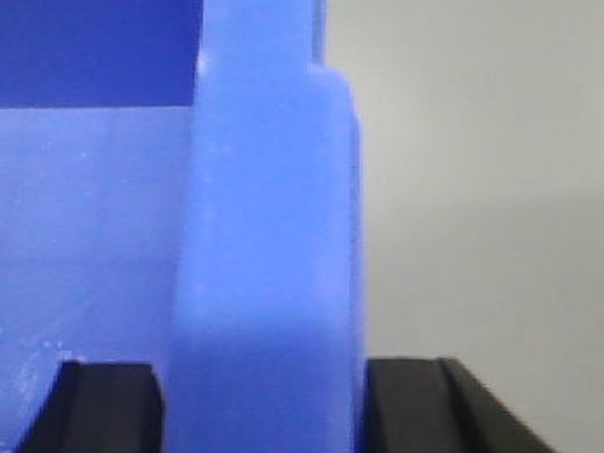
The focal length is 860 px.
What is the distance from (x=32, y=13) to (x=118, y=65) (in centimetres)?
3.8

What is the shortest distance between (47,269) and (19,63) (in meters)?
0.07

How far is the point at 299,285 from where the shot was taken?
10.5 cm

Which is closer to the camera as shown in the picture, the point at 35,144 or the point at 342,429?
the point at 342,429

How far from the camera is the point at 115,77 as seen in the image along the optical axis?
0.30 metres

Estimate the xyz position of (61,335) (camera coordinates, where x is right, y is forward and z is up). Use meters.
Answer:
(-0.079, 0.281, -0.036)

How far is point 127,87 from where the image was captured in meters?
0.30

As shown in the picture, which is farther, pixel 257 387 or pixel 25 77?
pixel 25 77

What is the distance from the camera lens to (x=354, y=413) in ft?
0.33

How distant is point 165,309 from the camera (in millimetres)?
288

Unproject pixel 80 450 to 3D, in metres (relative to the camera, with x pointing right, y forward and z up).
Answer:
(-0.024, 0.094, -0.024)

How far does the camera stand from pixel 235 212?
0.11m

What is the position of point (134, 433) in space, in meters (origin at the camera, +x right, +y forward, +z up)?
(-0.019, 0.096, -0.023)

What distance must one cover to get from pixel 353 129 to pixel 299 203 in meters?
0.01

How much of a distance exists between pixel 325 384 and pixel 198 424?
0.050ft

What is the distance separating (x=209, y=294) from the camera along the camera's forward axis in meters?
0.10

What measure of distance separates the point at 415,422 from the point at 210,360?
25mm

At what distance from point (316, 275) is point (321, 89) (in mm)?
28

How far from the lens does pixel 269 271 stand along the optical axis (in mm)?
106

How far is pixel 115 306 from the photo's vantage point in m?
0.29

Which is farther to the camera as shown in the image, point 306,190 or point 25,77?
point 25,77
